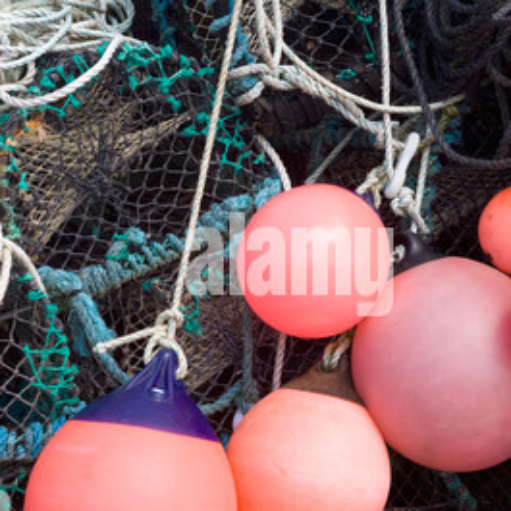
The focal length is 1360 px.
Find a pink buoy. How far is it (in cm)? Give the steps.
Location: (450, 369)
Edges: (417, 265), (484, 467)
Size in pixels = √((484 − 417)² + (467 − 265)²) = 213 px
Actual size ≈ 34.1 cm
Distance from the camera = focal length × actual size ÷ size in pixels = 1360 × 34.1 ÷ 213 = 217.7 cm
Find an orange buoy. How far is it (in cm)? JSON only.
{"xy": [132, 500], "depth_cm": 194.1}
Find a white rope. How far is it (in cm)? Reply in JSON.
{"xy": [176, 313], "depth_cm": 218.8}
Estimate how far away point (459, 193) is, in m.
2.596
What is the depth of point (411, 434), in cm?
217.7
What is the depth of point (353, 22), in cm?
262.1
